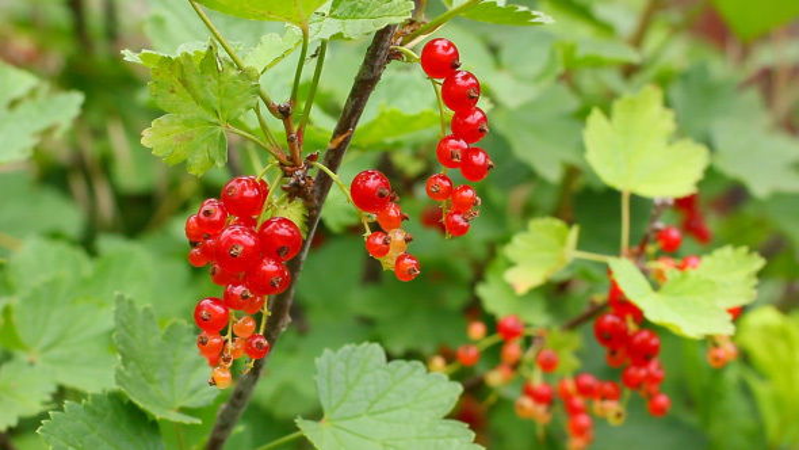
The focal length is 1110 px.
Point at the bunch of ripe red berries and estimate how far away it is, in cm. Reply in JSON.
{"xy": [240, 271], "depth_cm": 25.9}
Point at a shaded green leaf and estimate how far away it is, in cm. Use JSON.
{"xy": [160, 363], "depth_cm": 30.6}
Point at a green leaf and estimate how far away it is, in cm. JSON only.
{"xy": [197, 109], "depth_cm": 26.5}
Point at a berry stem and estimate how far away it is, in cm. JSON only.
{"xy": [346, 194], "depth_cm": 26.5}
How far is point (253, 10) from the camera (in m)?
0.256
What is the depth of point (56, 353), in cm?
36.0
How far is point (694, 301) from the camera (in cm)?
33.7
